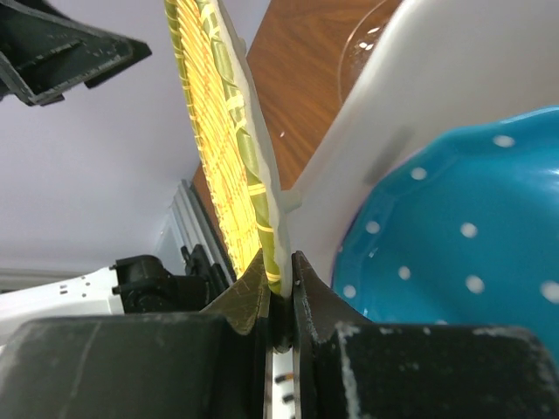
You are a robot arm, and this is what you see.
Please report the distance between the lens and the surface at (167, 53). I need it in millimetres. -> The depth is 596 millimetres.
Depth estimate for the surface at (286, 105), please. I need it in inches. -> Roughly 19.9 inches from the viewpoint.
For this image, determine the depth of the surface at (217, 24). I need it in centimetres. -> It's about 10.4 centimetres away.
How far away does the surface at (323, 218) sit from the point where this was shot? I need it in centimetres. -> Roughly 23.4 centimetres.
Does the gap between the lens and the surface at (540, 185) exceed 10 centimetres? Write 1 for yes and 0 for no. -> 1
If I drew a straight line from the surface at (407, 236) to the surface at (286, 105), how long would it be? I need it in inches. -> Roughly 14.0 inches.
